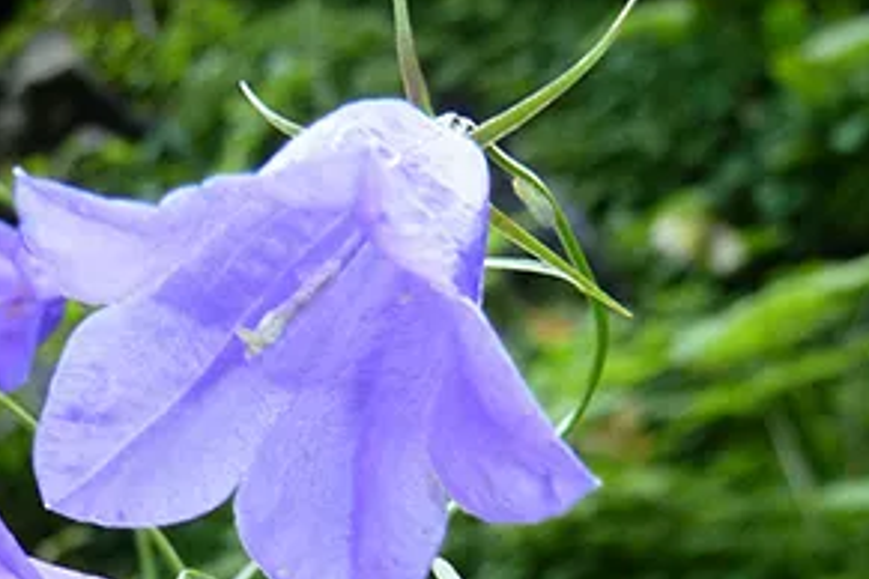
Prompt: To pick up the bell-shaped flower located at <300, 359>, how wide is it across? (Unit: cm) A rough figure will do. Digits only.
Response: 3

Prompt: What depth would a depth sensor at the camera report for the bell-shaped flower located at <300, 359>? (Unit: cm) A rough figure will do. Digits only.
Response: 13

